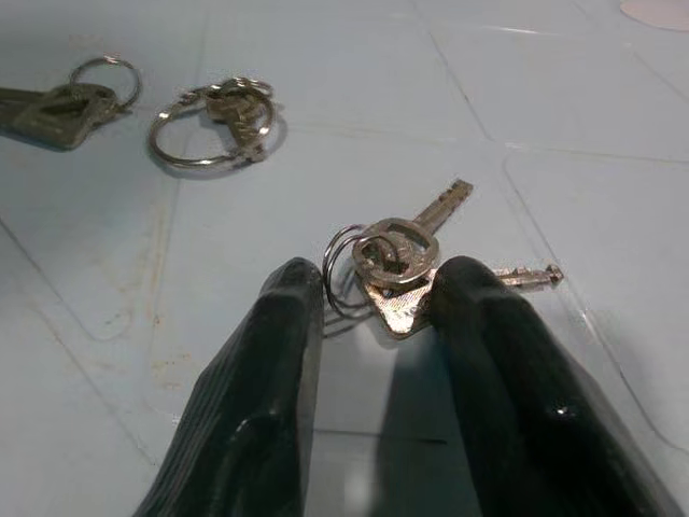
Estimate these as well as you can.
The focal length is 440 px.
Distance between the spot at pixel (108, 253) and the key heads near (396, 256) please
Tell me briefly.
Just about 75 millimetres.

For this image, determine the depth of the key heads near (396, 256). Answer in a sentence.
It's roughly 114 millimetres from the lens.

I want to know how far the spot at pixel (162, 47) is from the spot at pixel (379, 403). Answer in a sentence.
They're about 163 millimetres apart.

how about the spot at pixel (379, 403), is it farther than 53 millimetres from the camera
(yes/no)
Yes.

